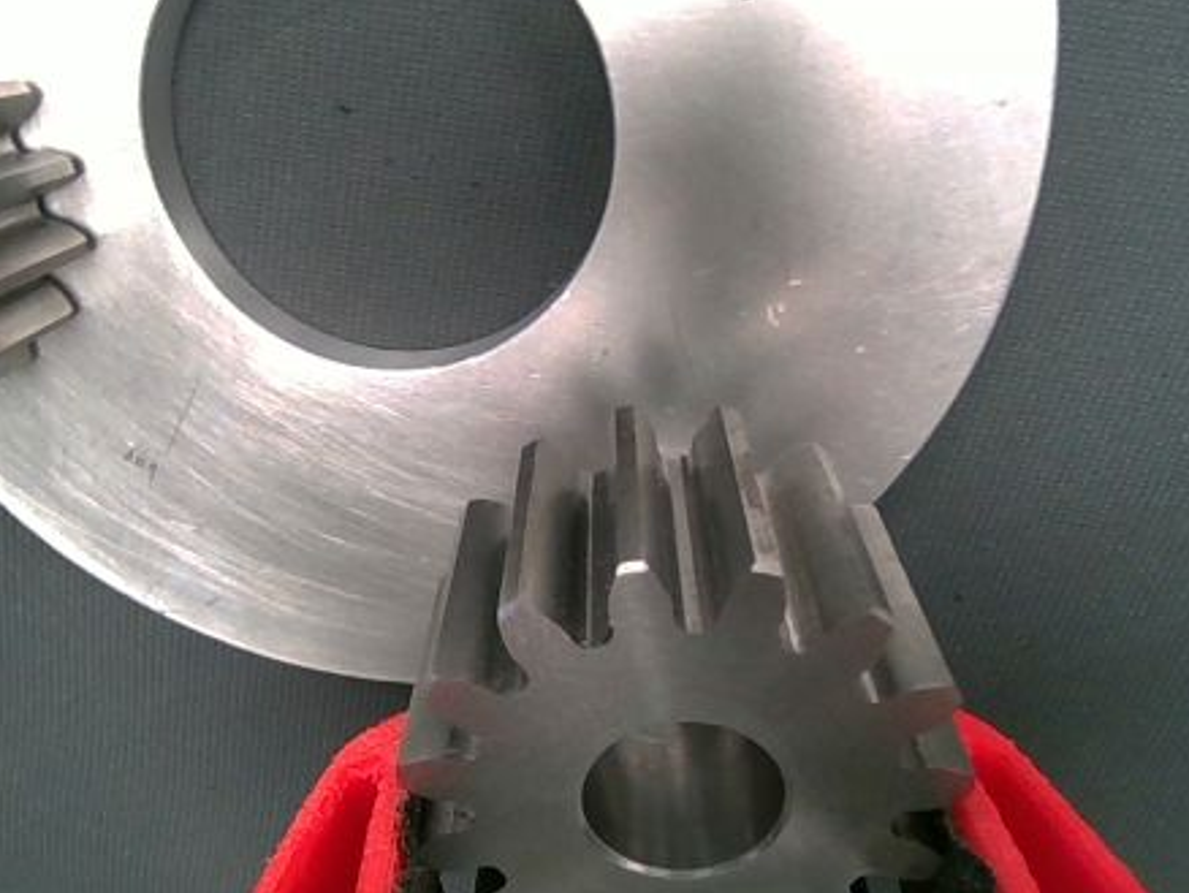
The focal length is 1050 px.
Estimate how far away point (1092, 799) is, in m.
0.148
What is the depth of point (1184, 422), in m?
0.123
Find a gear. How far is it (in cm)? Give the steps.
Pixel: (685, 701)
Edge pixels: (433, 805), (913, 596)
Size in the image = sqrt((913 - 433)^2 + (805 - 596)^2) = 524 px
Real size ≈ 4.0 cm
Distance = focal length * real size / size in the image = 1050 * 4.0 / 524 = 8.0 cm
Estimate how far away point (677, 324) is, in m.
0.116
